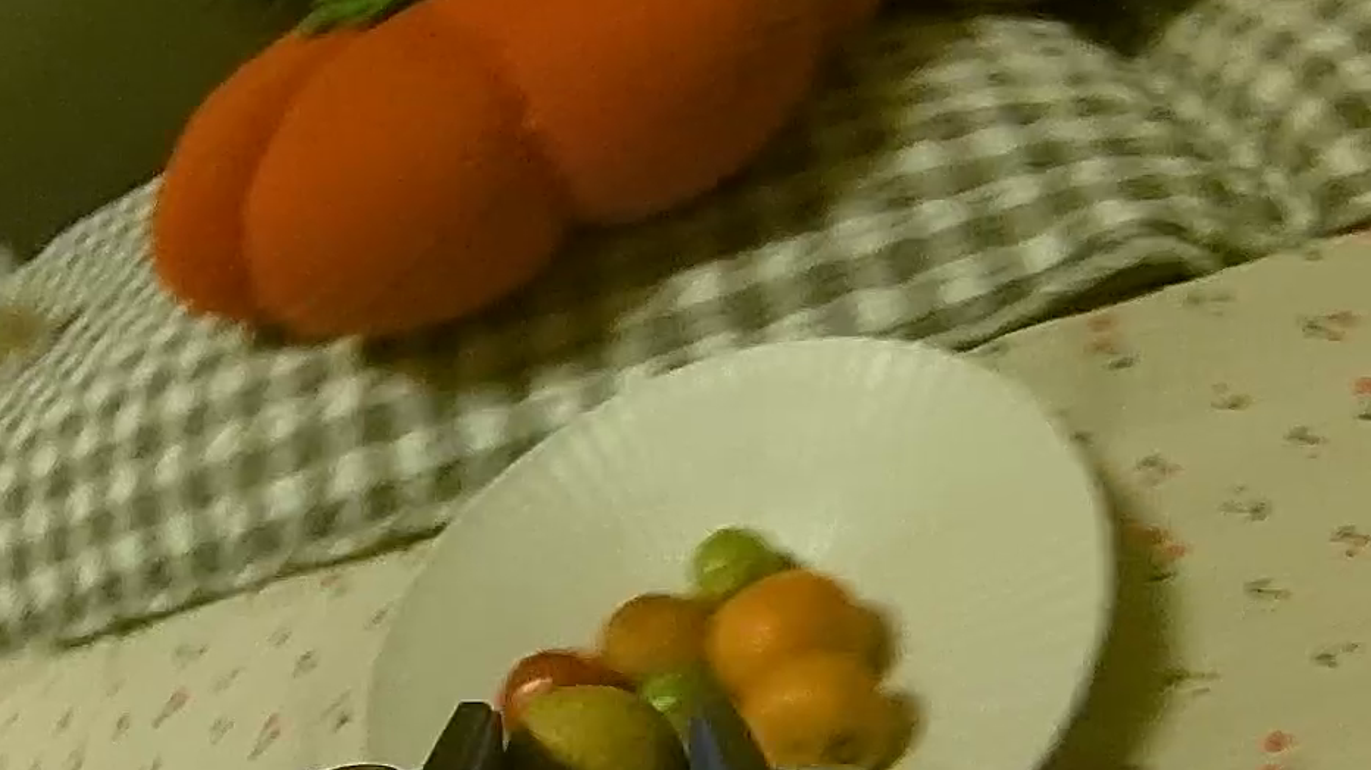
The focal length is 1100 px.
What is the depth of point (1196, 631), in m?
0.257
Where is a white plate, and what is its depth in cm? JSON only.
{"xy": [905, 472], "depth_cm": 31.5}
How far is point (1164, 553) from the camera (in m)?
0.279
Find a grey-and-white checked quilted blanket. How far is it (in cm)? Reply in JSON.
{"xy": [995, 174], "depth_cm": 37.6}
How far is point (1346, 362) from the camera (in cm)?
28.1
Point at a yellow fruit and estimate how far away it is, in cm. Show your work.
Position in the image: (791, 612)
Edges: (706, 657), (864, 607)
Apparent size = sqrt((864 - 706)^2 + (657 - 607)^2) = 166 px
True size ≈ 4.3 cm
Depth = focal length * true size / apparent size = 1100 * 4.3 / 166 = 28.5 cm
